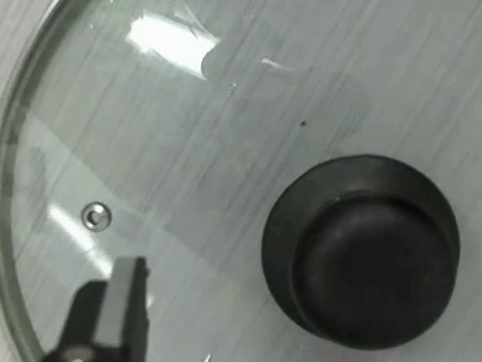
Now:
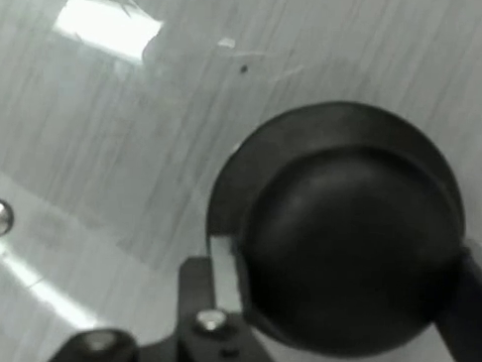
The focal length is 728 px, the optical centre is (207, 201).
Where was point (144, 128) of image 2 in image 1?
[225, 158]
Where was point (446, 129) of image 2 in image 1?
[466, 183]
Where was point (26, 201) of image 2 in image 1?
[122, 208]
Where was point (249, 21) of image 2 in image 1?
[319, 82]
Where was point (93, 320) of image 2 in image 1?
[166, 305]
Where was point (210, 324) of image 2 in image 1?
on the gripper
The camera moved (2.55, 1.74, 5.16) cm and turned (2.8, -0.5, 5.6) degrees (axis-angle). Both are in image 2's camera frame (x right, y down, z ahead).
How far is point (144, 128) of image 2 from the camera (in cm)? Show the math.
In image 1: (225, 158)
Lens distortion: small
With the camera's turn undone = (225, 158) rotated by (-2.8, 0.5, -5.6) degrees = (229, 192)
Parallax in x = 229 − 144 = 85 px
Pixels from centre = 229 − 207 = 22 px
Depth = (focal length × move right − pixels from centre × move ahead) / parallax = (728 × 2.55 − 22 × 5.16) / 85 = (1856.4 − 113.52) / 85 = 1742.88 / 85 = 20.5 cm
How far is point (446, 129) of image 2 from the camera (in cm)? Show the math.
In image 1: (466, 183)
Lens distortion: small
With the camera's turn undone = (466, 183) rotated by (-2.8, 0.5, -5.6) degrees = (472, 193)
Parallax in y = 193 − 129 = 64 px
Pixels from centre = 193 − 201 = -8 px
Depth = (focal length × move down − pixels from centre × move ahead) / parallax = (728 × 1.74 − (-8) × 5.16) / 64 = (1266.72 − (-41.28)) / 64 = 1308 / 64 = 20.4 cm
